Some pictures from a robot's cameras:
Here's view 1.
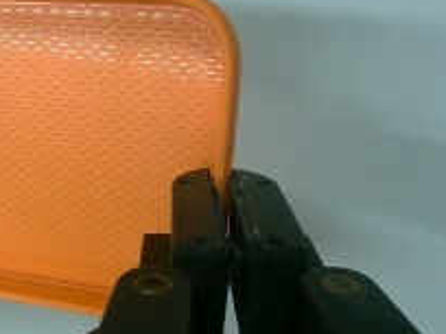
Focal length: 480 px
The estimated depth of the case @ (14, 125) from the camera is 113mm.
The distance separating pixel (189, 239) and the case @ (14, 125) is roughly 63mm.
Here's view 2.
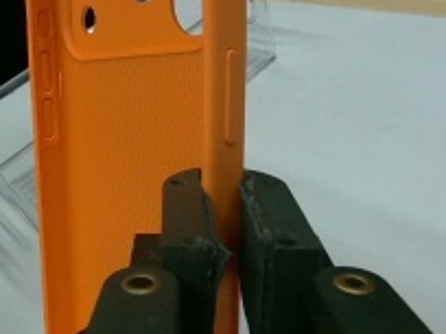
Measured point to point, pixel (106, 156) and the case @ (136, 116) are 17mm apart.
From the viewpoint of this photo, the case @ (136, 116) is 118mm away.
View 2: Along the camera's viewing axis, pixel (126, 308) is 61mm out.
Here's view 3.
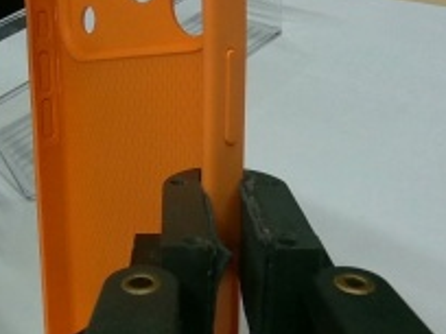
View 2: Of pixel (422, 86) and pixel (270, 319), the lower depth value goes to pixel (270, 319).
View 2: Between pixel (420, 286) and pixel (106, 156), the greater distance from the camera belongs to pixel (420, 286).
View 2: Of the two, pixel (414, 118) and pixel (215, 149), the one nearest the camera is pixel (215, 149).
